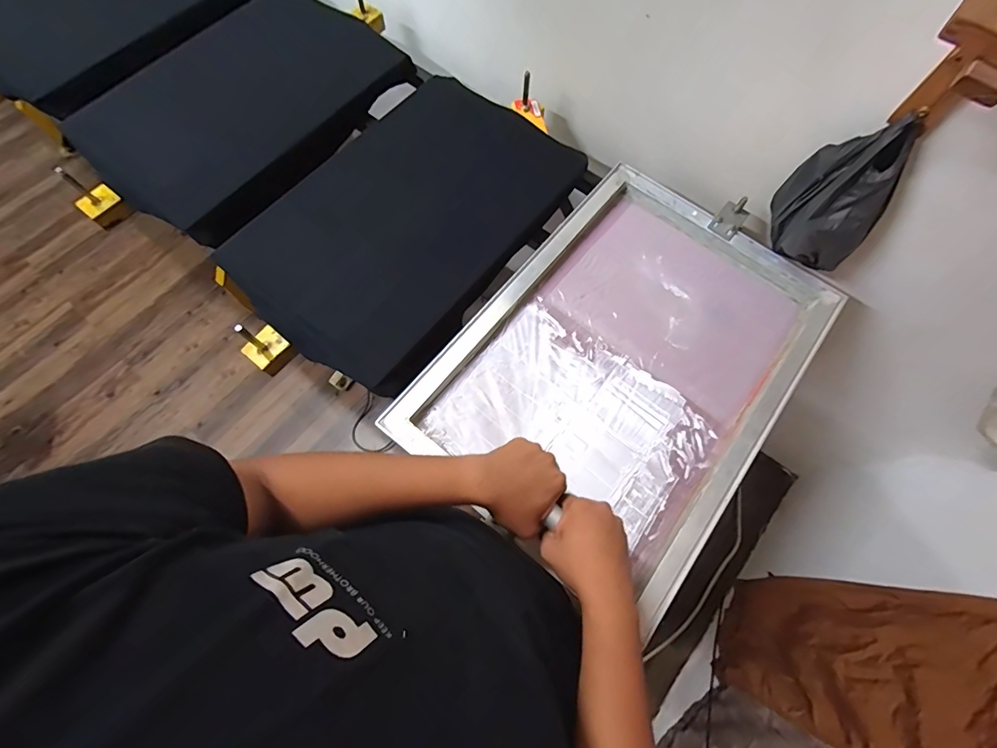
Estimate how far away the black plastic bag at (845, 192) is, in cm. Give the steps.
Endpoints: (912, 114), (782, 256)
Physical span: about 30.1 cm
Apparent span = sqrt((912 - 782)^2 + (256 - 114)^2) = 193 px
Focal length: about 430 px
Depth = focal length * physical span / apparent span = 430 * 30.1 / 193 = 67.1 cm
